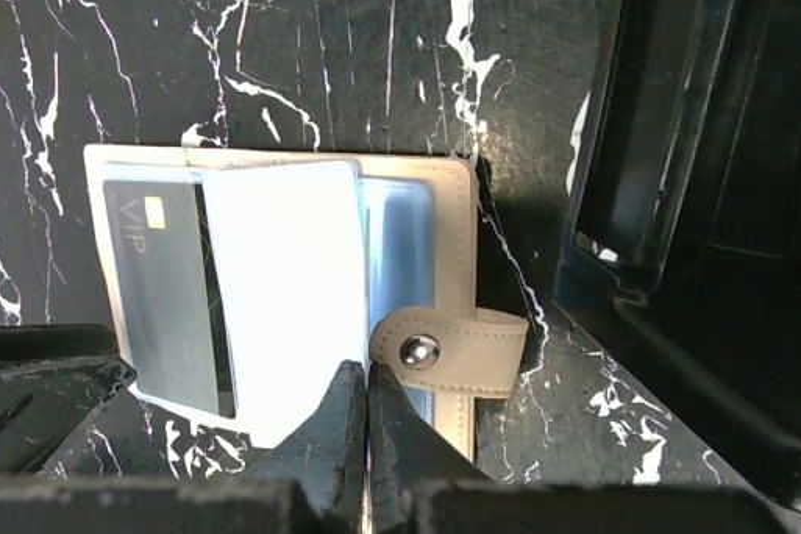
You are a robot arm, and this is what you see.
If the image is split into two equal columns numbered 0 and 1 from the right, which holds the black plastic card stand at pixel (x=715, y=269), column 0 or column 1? column 0
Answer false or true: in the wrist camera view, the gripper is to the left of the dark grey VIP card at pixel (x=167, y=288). false
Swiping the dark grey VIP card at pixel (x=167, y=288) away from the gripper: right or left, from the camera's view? left
